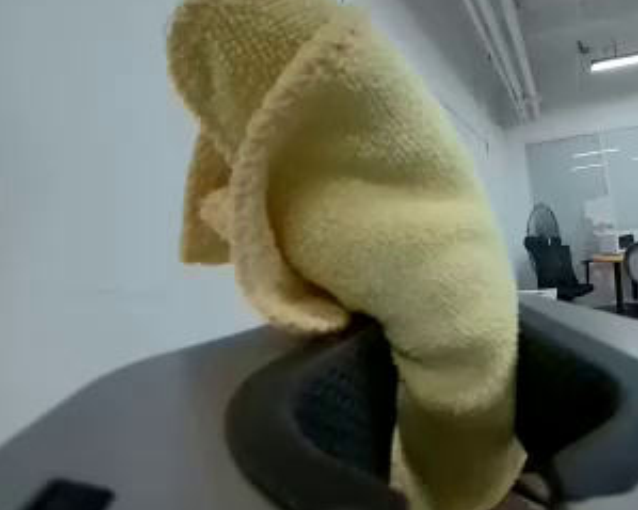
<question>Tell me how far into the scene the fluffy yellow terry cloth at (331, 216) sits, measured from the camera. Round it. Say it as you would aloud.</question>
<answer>Seven centimetres.</answer>
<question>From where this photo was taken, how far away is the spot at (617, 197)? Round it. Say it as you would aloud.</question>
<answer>Two hundred ninety-six centimetres.</answer>
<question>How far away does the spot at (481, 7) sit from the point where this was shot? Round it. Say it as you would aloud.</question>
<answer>One hundred thirty-eight centimetres.</answer>
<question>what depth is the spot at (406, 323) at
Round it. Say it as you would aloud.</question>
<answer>Eight centimetres.</answer>
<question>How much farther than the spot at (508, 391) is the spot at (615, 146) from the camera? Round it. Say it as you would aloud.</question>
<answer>Two hundred seventy-five centimetres.</answer>
